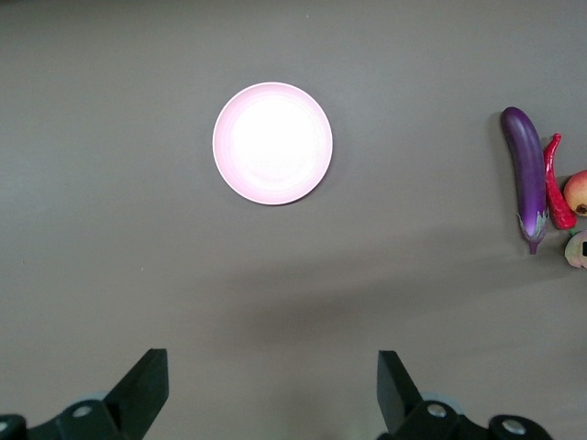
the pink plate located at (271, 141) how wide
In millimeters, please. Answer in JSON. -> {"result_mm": 196}
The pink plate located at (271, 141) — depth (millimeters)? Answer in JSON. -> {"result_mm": 597}
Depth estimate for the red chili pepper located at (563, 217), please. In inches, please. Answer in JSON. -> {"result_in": 22.6}
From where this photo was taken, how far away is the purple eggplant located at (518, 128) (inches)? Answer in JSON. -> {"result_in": 21.8}
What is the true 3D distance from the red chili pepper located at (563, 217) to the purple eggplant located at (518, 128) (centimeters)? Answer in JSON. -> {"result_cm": 16.6}
